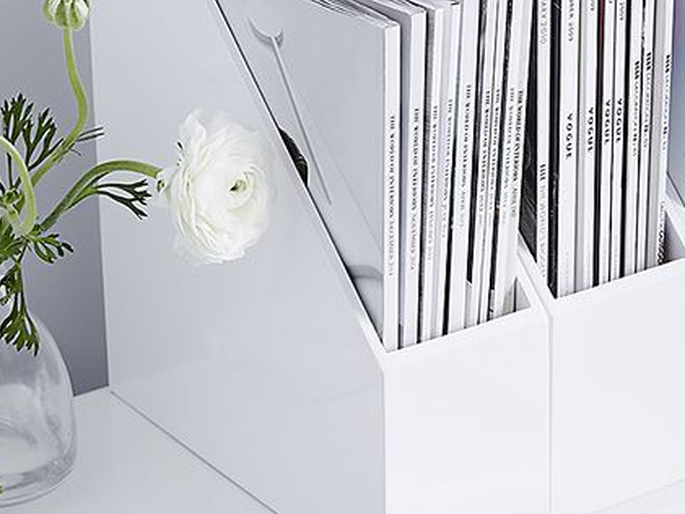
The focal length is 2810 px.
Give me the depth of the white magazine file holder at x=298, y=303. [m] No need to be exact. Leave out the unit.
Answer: 1.5
